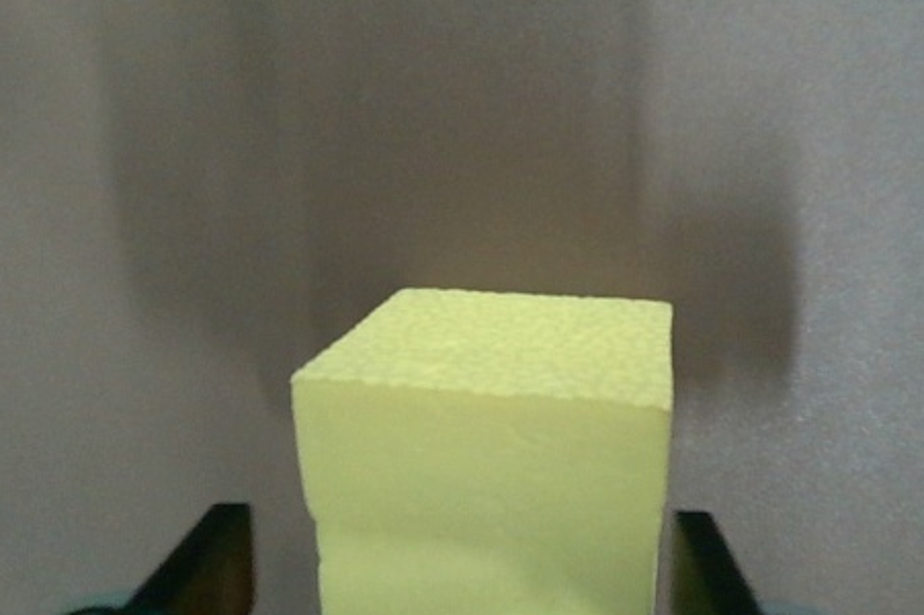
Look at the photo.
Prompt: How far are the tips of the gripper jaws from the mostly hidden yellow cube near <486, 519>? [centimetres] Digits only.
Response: 4.9

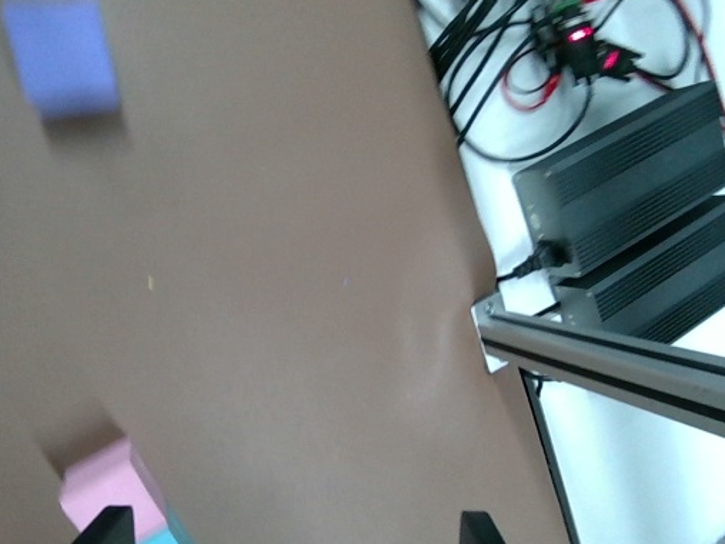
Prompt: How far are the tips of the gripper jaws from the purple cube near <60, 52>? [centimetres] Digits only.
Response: 36.7

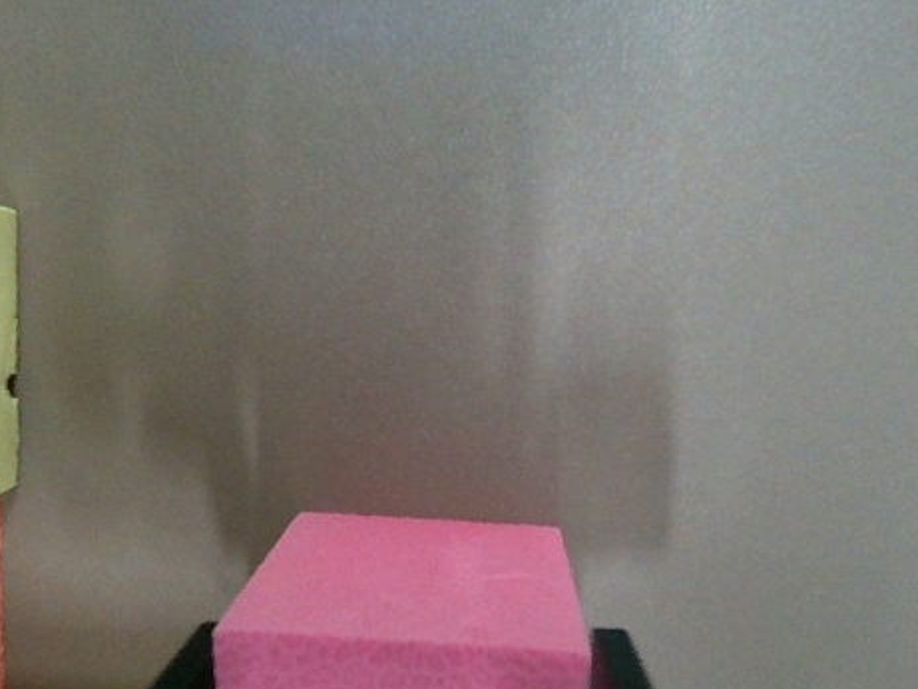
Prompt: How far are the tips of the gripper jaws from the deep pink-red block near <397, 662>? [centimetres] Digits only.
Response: 4.1

